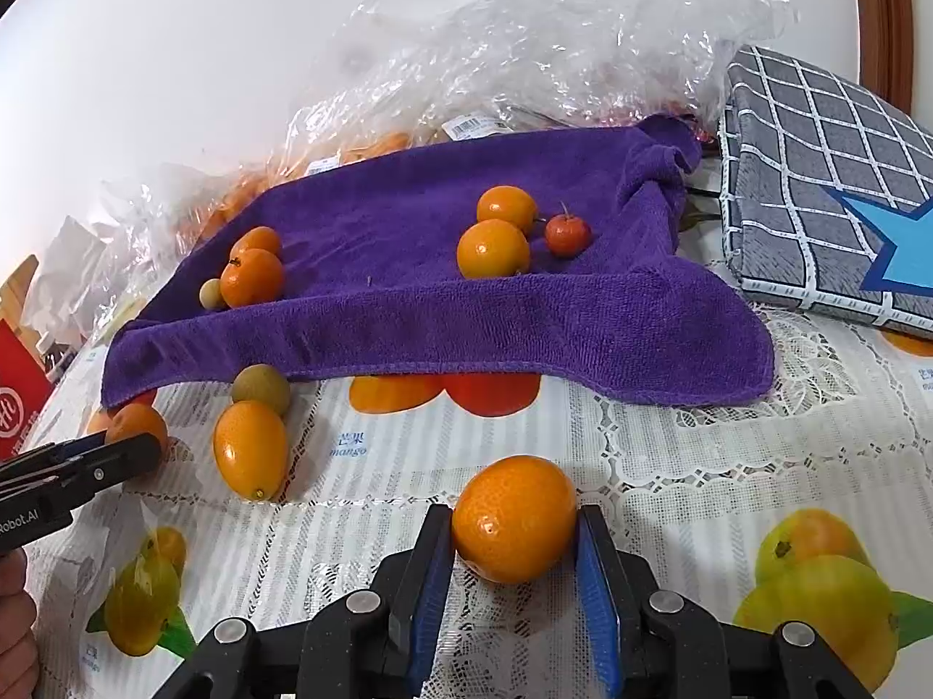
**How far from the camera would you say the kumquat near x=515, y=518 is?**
3.9 inches

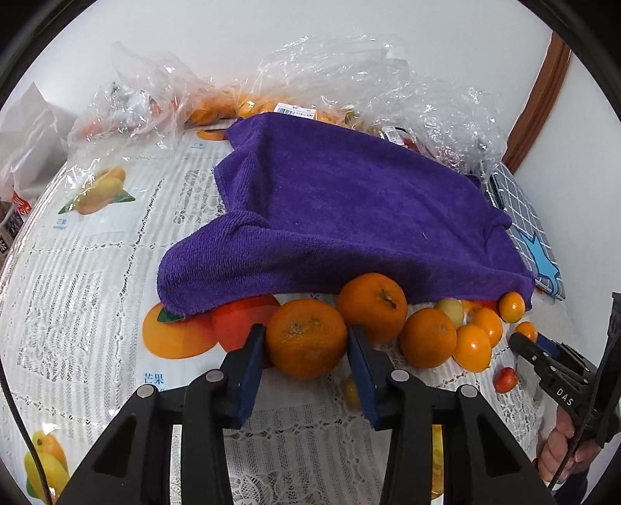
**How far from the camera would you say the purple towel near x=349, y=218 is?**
8.0 inches

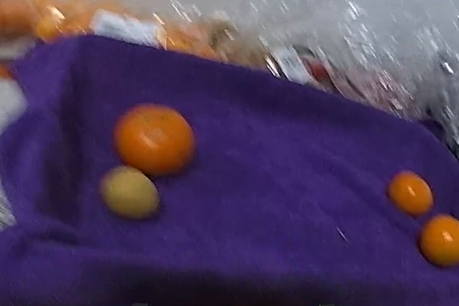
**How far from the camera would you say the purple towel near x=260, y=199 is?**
9.8 inches

